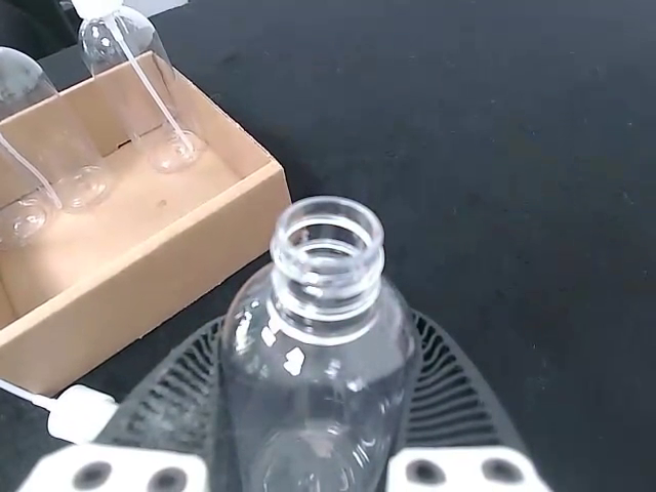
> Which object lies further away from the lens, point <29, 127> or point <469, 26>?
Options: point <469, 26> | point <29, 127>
point <469, 26>
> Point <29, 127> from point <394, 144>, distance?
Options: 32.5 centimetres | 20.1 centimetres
20.1 centimetres
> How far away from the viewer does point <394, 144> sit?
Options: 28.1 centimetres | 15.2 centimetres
28.1 centimetres
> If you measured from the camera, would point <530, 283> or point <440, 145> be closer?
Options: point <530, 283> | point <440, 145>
point <530, 283>
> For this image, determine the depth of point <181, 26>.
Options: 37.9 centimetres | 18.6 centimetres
37.9 centimetres
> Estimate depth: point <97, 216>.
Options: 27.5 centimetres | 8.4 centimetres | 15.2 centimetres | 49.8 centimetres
27.5 centimetres
